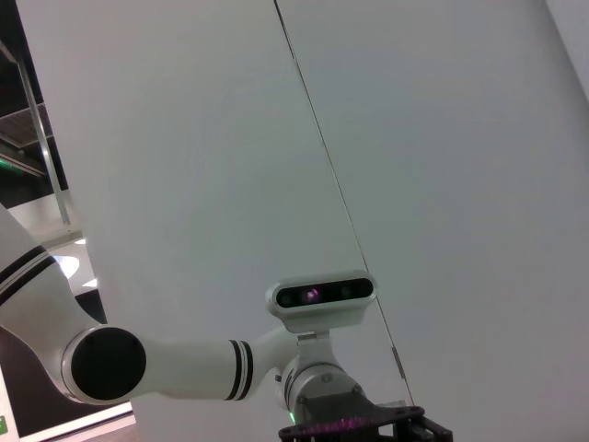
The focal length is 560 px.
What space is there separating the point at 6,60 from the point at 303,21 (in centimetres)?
371.0

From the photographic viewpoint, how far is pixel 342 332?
2.641ft

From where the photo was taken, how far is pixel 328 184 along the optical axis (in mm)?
832

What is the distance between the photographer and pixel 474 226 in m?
0.816

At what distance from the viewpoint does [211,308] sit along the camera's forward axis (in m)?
0.818

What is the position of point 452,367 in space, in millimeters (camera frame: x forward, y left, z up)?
(798, -216, -206)

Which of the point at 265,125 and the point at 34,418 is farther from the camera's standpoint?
the point at 34,418

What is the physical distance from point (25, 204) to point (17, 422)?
1.942 metres

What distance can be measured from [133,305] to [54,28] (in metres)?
0.460

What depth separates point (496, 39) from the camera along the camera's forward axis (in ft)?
2.735

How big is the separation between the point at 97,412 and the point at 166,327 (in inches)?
154.29

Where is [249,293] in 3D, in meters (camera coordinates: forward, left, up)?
(0.819, 0.075, -0.103)

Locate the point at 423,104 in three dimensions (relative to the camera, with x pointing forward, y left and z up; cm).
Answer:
(83.6, -18.4, 17.8)

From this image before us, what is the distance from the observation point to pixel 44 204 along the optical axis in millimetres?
4342

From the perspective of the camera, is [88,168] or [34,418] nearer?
[88,168]

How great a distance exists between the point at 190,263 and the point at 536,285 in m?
0.500

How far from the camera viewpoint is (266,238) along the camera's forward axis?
0.828 meters

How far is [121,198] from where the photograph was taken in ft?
2.782

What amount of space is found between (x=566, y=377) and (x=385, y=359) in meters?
0.252

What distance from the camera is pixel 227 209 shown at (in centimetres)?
83.6

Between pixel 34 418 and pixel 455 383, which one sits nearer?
pixel 455 383
